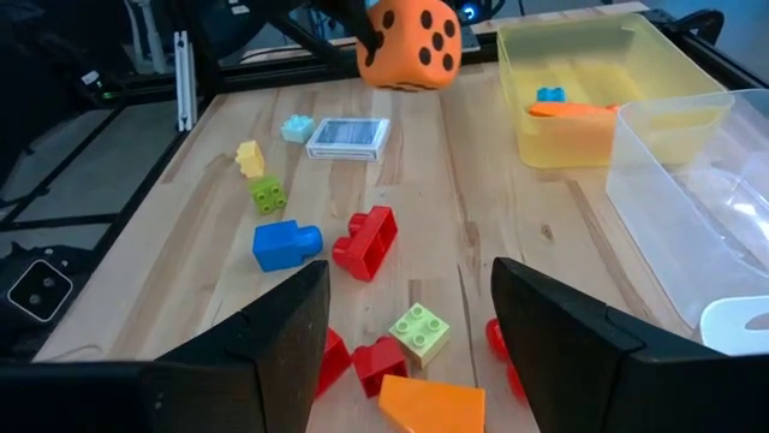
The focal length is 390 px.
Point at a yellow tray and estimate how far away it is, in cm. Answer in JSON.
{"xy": [604, 58], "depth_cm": 57.5}
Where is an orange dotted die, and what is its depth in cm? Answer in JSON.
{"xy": [412, 65], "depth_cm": 36.6}
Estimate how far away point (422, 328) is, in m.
0.279
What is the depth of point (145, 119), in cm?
296.3
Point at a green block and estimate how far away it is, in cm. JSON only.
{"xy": [421, 330], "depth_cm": 27.9}
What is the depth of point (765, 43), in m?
2.251
